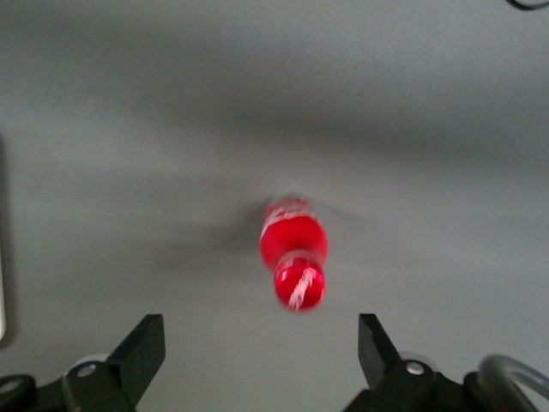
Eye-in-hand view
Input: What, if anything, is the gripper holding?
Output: Nothing
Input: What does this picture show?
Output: A small red object shaped like a bottle is on a plain grey surface, with two black gripper jaws at the bottom of the view.
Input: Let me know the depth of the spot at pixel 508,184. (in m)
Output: 0.337 m
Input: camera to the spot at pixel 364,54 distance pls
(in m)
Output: 0.313 m
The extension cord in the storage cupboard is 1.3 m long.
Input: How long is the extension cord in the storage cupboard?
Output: The extension cord is 1.3 m long.
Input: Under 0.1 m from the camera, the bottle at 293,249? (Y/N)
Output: N
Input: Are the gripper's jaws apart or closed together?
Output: The gripper's jaws are apart.
